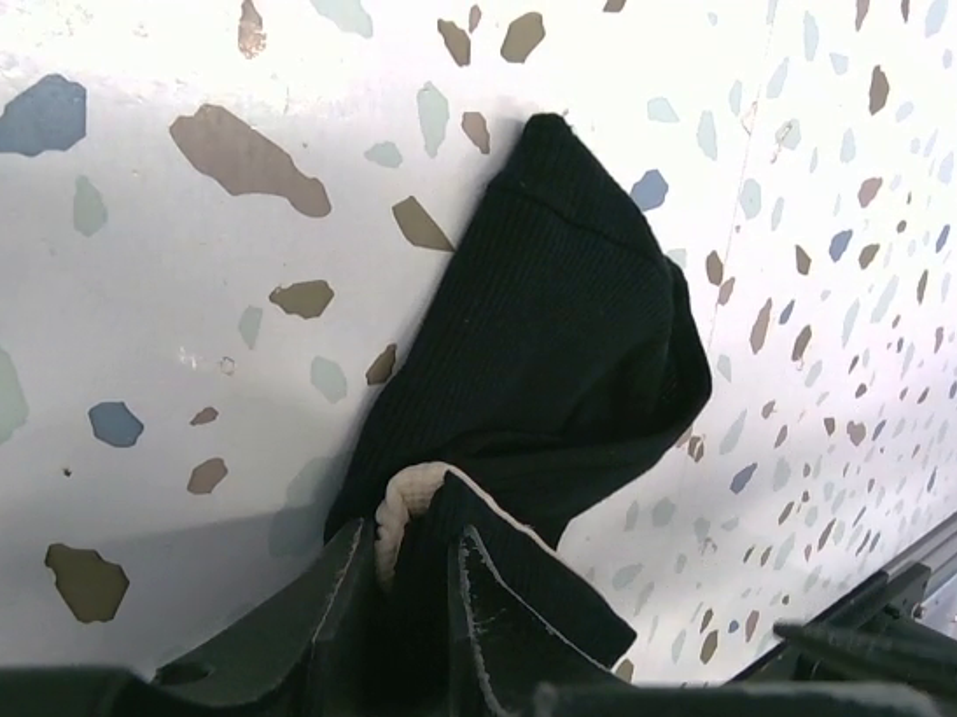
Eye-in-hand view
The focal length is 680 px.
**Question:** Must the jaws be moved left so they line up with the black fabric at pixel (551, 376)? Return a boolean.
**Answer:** False

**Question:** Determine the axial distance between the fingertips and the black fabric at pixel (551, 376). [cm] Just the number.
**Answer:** 4.0

